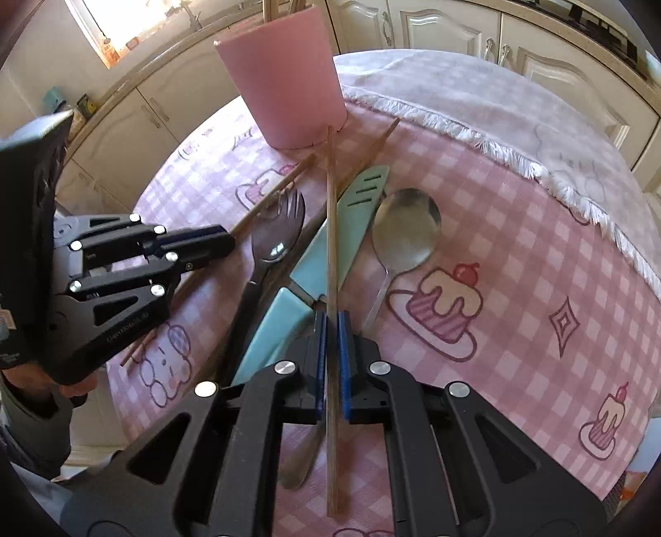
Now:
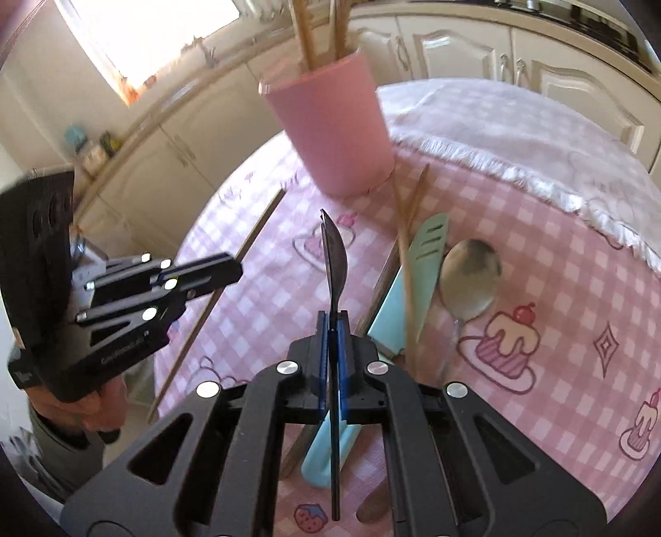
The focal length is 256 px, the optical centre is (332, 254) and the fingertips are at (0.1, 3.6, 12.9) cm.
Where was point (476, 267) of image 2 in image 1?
[414, 219]
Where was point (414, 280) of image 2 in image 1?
[341, 225]
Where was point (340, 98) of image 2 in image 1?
[288, 51]
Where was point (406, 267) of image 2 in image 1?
[332, 210]
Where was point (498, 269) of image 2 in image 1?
[436, 221]
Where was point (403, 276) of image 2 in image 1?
[328, 219]
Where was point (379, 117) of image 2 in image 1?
[331, 72]
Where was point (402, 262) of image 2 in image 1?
[328, 204]
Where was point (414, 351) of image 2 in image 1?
[336, 299]
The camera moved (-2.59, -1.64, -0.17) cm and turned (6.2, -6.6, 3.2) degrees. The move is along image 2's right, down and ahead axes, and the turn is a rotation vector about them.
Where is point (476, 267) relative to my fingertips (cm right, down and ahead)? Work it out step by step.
In image 1: (414, 219)
Lens distortion: too large to triangulate
Estimated depth: about 13.2 cm
Right of the camera: about 8.3 cm
Down from the camera: about 0.7 cm
Offset = (right, down, depth) - fingertips = (8.3, 0.7, 13.2) - (0.1, 3.6, 12.9) = (8.2, -2.9, 0.3) cm
If I closed now, would that point be between the fingertips? no
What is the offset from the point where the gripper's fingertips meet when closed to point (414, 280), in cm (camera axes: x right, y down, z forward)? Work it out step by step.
In image 1: (341, 225)
Lens distortion: too large to triangulate
Estimated depth: about 15.0 cm
Right of the camera = (x - centre x) * depth / focal length = (414 - 332) * 15.0 / 256 = 4.8 cm
Down from the camera = (y - centre y) * depth / focal length = (280 - 254) * 15.0 / 256 = 1.5 cm
Offset = (right, down, depth) - fingertips = (4.8, 1.5, 15.0) - (0.1, 3.6, 12.9) = (4.7, -2.1, 2.1) cm
If I closed now, would that point be between the fingertips? no
